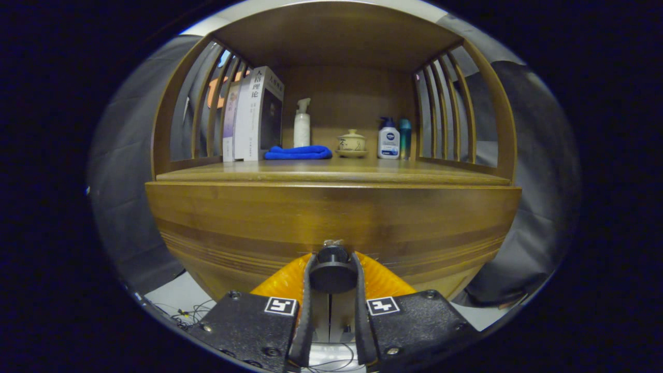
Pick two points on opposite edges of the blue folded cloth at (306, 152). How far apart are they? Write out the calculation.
Actual size ≈ 13.9 cm
Opposite edges: (266, 153), (331, 152)
Size in the image = √((331 − 266)² + (153 − 152)²) = 65 px
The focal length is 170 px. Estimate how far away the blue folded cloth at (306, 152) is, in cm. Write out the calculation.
Distance = focal length × actual size / size in the image = 170 × 13.9 / 65 = 36.4 cm
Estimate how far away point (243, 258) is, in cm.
15.1
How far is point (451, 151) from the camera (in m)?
0.307
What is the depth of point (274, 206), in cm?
13.9
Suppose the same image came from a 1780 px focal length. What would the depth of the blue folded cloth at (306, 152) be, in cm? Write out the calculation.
Distance = focal length × actual size / size in the image = 1780 × 13.9 / 65 = 380.6 cm
